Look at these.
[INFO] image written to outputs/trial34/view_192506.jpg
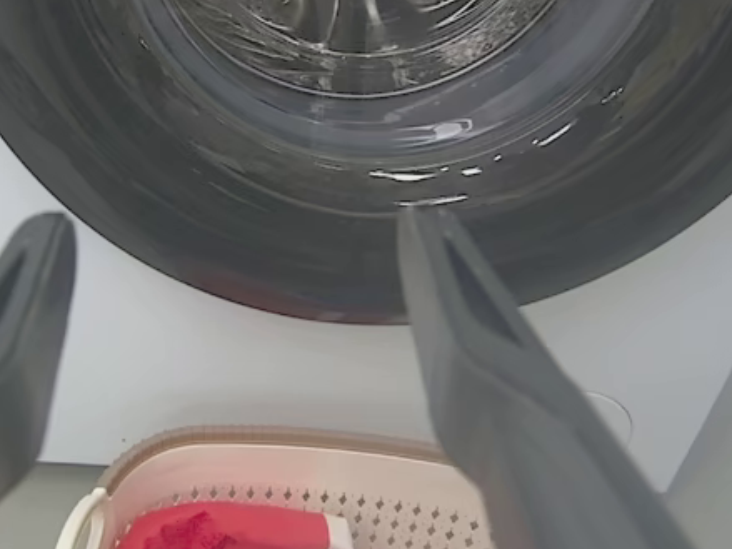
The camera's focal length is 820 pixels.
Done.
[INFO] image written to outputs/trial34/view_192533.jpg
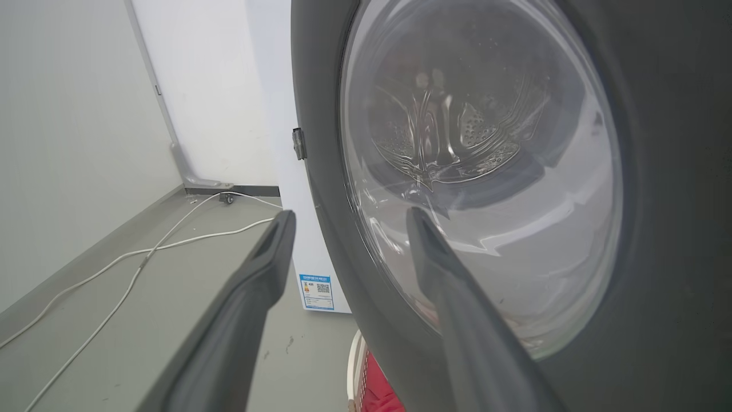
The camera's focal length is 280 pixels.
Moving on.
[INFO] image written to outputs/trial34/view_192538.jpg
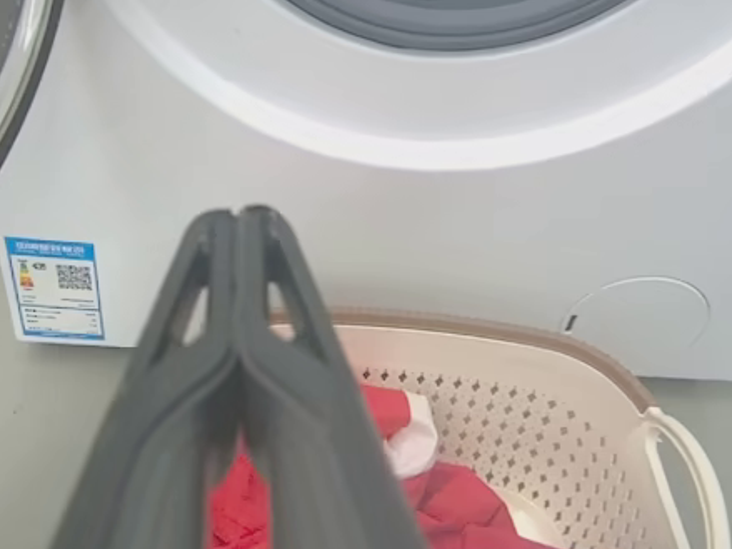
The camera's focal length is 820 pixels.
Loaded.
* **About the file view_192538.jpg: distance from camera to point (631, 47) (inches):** 20.8
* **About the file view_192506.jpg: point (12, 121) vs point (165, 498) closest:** point (12, 121)
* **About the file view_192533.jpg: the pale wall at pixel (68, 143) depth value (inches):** 30.3
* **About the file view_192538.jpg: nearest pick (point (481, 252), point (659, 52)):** point (659, 52)
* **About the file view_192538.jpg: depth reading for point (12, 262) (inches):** 24.1
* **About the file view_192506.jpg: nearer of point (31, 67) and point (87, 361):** point (31, 67)
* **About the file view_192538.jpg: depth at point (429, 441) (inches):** 22.3
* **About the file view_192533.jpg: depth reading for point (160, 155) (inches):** 43.6
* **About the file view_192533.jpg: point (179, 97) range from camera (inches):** 42.5
